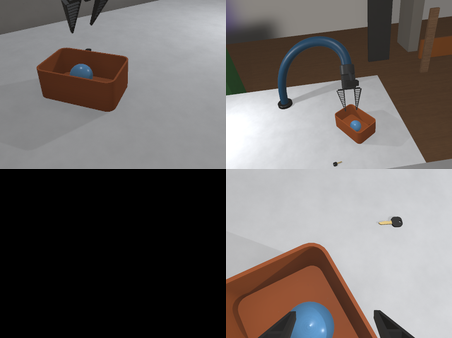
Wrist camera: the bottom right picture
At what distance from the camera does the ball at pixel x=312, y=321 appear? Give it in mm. It's roughly 200 mm from the lens.
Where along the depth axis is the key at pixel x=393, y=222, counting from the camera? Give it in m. I'd say 0.322 m.
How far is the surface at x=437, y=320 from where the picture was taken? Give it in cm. Looks like 27.6 cm.
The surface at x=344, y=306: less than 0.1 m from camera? No.
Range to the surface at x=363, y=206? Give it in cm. It's roughly 32.9 cm from the lens.
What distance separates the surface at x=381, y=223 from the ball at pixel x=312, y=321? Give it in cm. About 19.2 cm apart.
